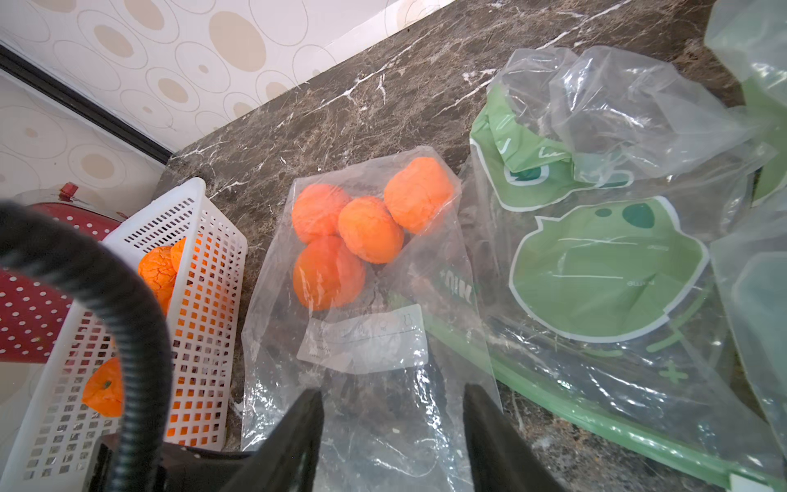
The separation between the fingertips and the white basket at pixel (199, 199) measures 14.4 in.
